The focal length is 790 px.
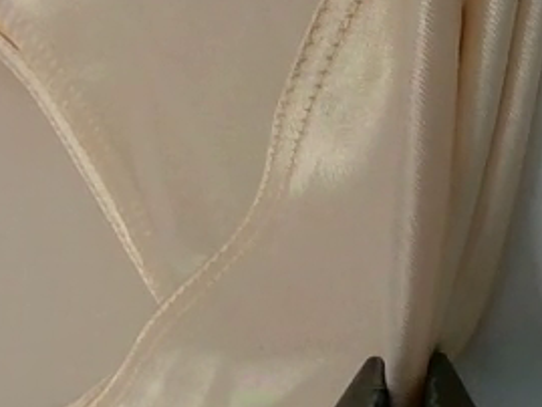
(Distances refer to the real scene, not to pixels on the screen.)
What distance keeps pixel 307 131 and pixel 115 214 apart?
7.1 cm

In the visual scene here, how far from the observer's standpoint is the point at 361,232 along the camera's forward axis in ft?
0.506

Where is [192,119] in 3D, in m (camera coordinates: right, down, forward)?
(-0.017, -0.019, 0.190)

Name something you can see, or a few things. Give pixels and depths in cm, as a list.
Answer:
- napkin (202,121): 18.8 cm

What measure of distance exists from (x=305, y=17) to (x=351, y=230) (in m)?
0.044

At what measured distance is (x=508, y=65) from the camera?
0.439ft

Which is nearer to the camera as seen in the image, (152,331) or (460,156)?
(460,156)

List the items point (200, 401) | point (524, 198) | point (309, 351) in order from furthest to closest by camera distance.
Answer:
1. point (200, 401)
2. point (309, 351)
3. point (524, 198)

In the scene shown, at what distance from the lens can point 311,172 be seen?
164 millimetres

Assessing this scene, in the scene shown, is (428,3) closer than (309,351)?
Yes

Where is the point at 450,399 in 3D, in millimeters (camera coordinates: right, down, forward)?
(26, 29, 113)

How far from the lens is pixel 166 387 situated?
203mm

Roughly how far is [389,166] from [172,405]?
3.62 inches

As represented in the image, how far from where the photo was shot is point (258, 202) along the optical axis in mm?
176

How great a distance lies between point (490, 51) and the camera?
0.135 meters

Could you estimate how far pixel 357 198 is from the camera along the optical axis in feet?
0.506

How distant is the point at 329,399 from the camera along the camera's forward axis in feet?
0.536

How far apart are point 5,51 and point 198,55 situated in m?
0.074
